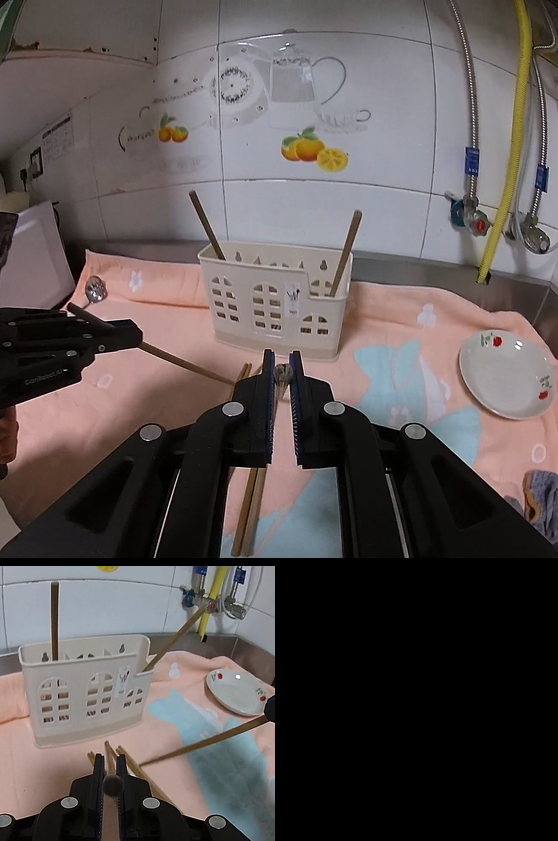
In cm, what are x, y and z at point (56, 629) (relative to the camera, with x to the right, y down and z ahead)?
(-7.7, -7.3, 19.1)

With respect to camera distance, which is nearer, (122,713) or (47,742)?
(47,742)

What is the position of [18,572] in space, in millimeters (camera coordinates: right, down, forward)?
(-170, -199, 238)

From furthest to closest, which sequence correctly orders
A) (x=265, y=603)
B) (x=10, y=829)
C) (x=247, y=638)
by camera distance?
(x=247, y=638) > (x=265, y=603) > (x=10, y=829)

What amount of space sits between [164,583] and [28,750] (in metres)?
0.404

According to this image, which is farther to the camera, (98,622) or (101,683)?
(98,622)

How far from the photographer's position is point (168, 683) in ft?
1.655

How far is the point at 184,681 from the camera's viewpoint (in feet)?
1.706

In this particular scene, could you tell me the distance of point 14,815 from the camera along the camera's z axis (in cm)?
20.0

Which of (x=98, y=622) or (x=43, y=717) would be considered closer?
(x=43, y=717)

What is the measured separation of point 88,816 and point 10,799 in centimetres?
21.5

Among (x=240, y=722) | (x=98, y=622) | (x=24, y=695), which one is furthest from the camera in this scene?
(x=240, y=722)

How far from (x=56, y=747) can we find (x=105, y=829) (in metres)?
0.146

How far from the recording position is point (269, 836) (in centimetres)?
22.8

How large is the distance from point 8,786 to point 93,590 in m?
0.335

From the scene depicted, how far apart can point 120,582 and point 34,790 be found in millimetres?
364

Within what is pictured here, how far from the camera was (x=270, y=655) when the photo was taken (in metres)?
0.537

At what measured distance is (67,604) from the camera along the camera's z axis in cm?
31.6

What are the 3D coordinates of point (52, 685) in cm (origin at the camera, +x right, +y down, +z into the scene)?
(-10.1, -2.2, 24.2)

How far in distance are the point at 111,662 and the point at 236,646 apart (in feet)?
1.712

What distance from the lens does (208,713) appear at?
1.458 ft

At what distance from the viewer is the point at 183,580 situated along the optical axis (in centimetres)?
41.0

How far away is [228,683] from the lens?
54.5 cm
